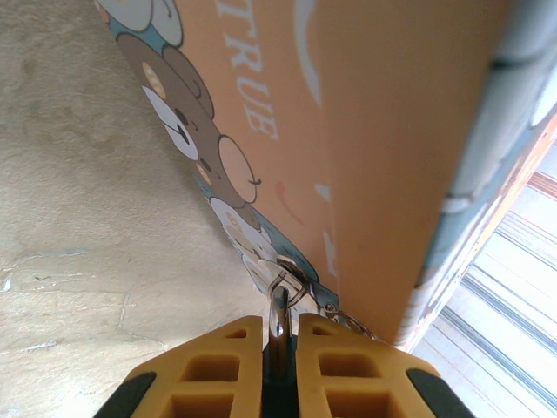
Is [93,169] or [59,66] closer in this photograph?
[59,66]

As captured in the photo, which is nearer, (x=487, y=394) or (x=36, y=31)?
(x=36, y=31)

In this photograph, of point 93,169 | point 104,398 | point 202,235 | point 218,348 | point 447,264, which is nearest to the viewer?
point 447,264

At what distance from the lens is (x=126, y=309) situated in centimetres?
14.8

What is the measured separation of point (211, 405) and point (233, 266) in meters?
0.12

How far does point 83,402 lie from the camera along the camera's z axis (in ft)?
0.56

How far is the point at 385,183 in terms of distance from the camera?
0.04 meters

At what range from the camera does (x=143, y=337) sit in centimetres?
16.8

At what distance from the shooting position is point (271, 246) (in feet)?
0.32

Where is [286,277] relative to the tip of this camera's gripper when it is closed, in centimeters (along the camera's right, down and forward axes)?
(0.3, -1.4, 0.2)

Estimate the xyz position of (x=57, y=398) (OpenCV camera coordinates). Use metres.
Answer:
(-0.100, 0.089, 0.155)

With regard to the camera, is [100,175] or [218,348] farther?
[100,175]

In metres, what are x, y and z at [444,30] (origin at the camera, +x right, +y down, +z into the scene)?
(0.015, -0.016, 0.030)

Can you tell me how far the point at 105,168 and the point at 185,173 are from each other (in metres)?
0.03

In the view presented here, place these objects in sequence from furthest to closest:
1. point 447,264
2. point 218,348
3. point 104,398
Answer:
1. point 104,398
2. point 218,348
3. point 447,264

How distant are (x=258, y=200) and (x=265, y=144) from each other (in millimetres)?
23

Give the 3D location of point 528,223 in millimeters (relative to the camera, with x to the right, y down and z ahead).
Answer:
(466, 30, 616)

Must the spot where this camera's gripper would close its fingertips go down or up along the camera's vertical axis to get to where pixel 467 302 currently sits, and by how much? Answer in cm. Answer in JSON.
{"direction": "down", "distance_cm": 14.5}

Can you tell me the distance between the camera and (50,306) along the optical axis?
12.2cm

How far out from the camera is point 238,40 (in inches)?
1.90

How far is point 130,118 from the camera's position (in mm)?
100

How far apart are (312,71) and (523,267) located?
28.51 inches

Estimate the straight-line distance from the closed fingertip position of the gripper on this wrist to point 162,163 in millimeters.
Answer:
67

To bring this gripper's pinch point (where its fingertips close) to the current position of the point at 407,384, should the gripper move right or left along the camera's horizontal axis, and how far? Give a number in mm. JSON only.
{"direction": "right", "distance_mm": 22}

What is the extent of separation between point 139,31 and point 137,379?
2.65 inches

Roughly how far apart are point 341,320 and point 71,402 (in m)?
0.15

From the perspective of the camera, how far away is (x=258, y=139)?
6.3cm
